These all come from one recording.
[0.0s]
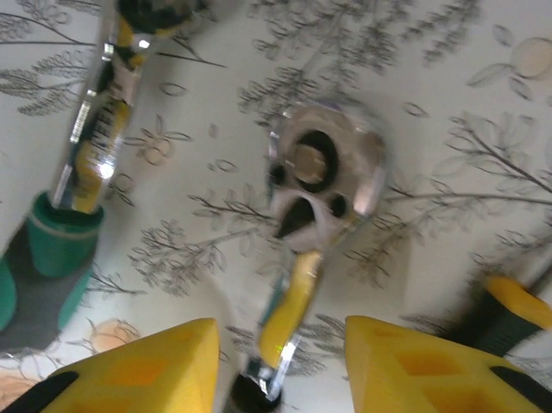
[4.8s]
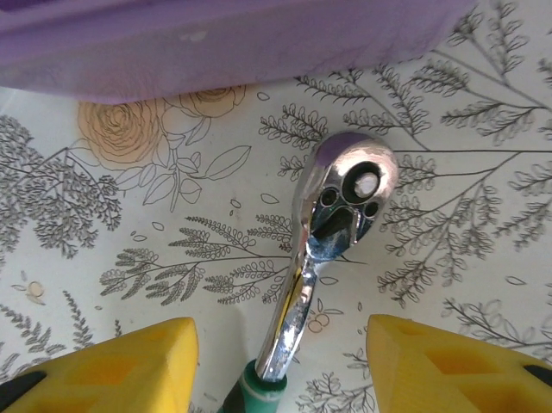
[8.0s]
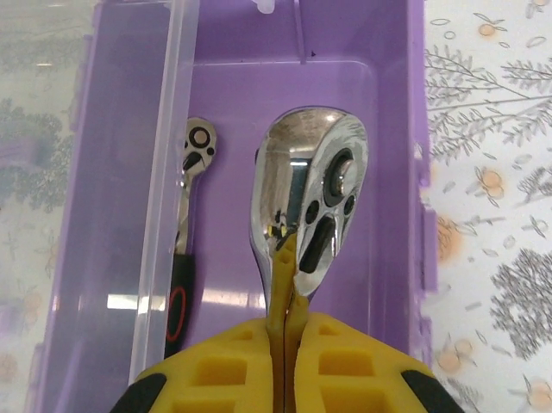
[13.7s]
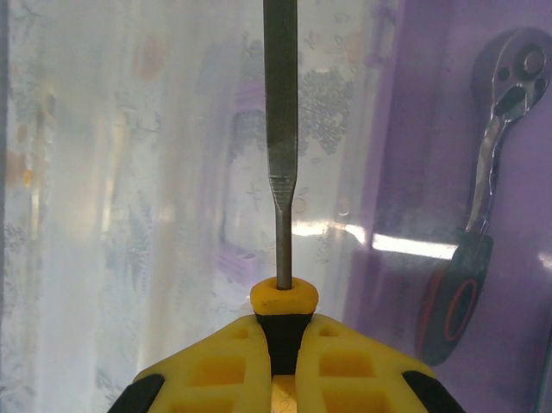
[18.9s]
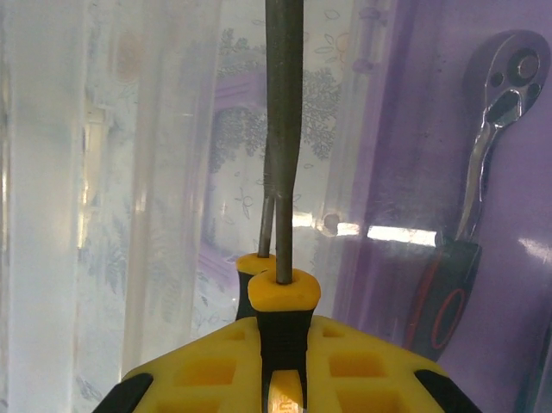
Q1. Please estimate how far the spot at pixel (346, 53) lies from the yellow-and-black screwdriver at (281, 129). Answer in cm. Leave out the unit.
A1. 12.5

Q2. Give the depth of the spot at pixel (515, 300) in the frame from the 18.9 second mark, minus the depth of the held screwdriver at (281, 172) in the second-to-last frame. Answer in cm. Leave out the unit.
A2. 6.7

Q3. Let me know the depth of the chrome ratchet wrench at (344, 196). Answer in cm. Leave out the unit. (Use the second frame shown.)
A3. 10.1

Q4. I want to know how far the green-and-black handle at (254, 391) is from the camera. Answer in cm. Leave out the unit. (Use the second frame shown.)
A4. 11.3

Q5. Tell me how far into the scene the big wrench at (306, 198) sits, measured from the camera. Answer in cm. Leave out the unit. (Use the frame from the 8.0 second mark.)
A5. 7.0

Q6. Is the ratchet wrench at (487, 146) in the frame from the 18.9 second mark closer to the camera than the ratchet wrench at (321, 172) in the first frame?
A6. no

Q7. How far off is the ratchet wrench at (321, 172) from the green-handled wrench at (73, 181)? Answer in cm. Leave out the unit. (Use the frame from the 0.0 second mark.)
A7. 6.0

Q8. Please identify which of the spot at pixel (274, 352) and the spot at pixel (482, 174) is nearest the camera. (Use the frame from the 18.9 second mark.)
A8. spot at pixel (274, 352)

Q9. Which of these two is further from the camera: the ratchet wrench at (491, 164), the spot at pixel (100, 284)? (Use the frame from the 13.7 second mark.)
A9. spot at pixel (100, 284)

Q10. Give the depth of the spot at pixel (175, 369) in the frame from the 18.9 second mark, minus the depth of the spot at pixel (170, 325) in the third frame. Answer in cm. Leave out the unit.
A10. -12.5

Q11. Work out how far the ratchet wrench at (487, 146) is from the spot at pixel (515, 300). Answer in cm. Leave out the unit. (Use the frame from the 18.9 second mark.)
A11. 6.8

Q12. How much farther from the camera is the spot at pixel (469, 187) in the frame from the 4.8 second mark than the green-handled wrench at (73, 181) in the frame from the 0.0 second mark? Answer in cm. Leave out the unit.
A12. 2.8

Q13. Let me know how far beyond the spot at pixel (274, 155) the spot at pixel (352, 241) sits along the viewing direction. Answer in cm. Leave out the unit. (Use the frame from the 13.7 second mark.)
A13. 10.9

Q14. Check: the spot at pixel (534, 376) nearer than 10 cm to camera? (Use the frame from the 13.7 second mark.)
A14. no

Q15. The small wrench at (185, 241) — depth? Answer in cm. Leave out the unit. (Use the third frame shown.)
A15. 20.3

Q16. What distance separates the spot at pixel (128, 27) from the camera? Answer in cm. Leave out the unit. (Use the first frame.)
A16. 7.0

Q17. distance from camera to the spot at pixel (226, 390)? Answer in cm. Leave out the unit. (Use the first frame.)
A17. 11.6

